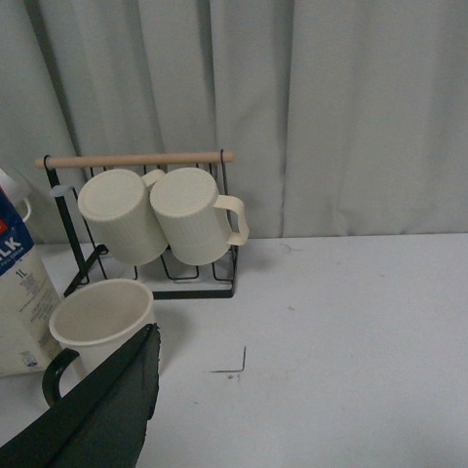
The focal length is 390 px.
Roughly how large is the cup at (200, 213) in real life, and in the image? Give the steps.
Actual size ≈ 11.5 cm
Edge pixels: (180, 169), (220, 255)
Apparent size = √((220 - 180)² + (255 - 169)²) = 95 px
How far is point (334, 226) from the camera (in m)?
0.630
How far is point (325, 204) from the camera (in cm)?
59.5
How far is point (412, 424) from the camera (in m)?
0.356
